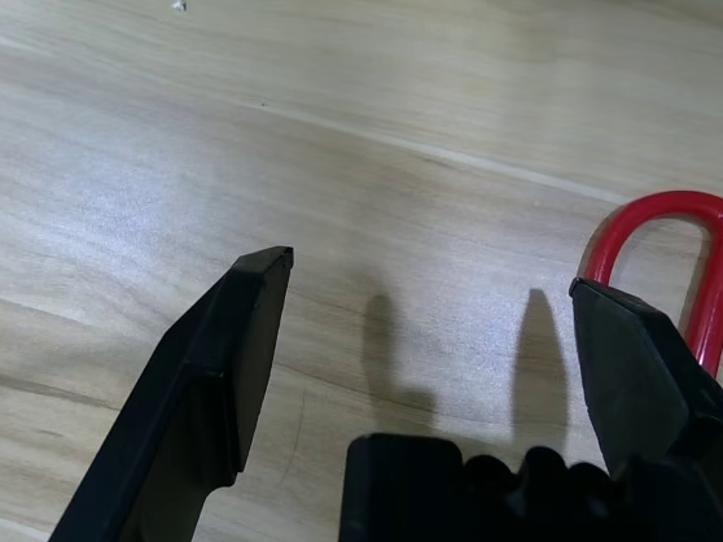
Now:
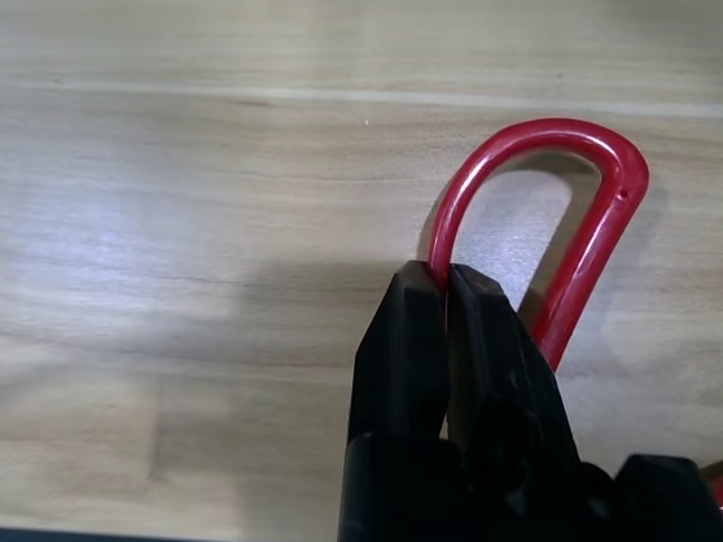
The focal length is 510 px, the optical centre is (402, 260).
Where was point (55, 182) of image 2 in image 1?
[241, 195]
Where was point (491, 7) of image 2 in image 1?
[670, 117]
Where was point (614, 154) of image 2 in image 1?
moved
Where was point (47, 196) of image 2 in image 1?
[232, 206]
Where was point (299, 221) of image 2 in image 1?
[458, 279]
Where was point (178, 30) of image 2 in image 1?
[375, 81]
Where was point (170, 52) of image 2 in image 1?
[365, 99]
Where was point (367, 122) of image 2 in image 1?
[535, 201]
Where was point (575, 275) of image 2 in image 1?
moved
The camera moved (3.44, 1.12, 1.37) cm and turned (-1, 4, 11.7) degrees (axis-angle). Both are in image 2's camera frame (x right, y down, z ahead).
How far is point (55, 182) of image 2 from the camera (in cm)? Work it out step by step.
Match in image 1: (241, 195)
Lens distortion: small
Without the rotation = (241, 195) rotated by (1, -4, -11.7) degrees = (190, 223)
Parallax in x = 190 - 55 = 135 px
Pixels from centre = 190 - 402 = -212 px
Depth = (focal length * move right - pixels from centre * move ahead) / parallax = (510 * 3.44 - (-212) * 1.37) / 135 = (1754.4 - (-290.44)) / 135 = 2044.84 / 135 = 15.1 cm
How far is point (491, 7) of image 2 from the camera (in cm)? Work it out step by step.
Match in image 1: (670, 117)
Lens distortion: small
Without the rotation = (670, 117) rotated by (1, -4, -11.7) degrees = (594, 65)
Parallax in x = 594 - 491 = 103 px
Pixels from centre = 594 - 402 = 192 px
Depth = (focal length * move right - pixels from centre * move ahead) / parallax = (510 * 3.44 - 192 * 1.37) / 103 = (1754.4 - 263.04) / 103 = 1491.36 / 103 = 14.5 cm
